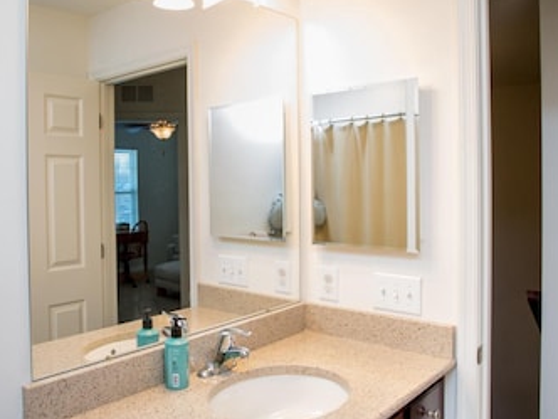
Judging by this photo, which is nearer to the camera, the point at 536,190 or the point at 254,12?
the point at 254,12

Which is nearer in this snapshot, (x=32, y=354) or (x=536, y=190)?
(x=32, y=354)

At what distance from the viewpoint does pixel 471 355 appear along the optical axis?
1651 millimetres

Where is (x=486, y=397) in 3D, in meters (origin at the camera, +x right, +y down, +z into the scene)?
(0.66, 0.60, 1.72)

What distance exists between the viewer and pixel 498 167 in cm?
491

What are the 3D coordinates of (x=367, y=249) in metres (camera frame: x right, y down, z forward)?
(0.30, 0.14, 1.80)

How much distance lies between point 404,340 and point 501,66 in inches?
125

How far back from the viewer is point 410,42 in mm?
1690

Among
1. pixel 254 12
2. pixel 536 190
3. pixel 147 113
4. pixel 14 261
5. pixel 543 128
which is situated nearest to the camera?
pixel 14 261

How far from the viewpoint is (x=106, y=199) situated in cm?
132

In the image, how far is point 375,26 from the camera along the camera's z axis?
175 centimetres

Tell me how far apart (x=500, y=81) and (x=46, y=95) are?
175 inches

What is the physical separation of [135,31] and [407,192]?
0.98 metres

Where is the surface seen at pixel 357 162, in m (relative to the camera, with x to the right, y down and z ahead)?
(0.27, -0.17, 1.80)

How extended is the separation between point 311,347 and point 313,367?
0.61 feet

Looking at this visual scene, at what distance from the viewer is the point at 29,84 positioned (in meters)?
1.10

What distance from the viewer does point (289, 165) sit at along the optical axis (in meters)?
1.94

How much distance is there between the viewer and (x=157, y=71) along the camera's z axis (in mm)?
1490

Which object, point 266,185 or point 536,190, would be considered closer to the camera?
point 266,185

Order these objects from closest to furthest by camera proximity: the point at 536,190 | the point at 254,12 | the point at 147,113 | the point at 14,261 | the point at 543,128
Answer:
1. the point at 14,261
2. the point at 147,113
3. the point at 254,12
4. the point at 543,128
5. the point at 536,190

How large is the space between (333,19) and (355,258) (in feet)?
2.84

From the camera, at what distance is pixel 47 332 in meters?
1.17

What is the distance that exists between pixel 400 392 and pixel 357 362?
0.24 meters
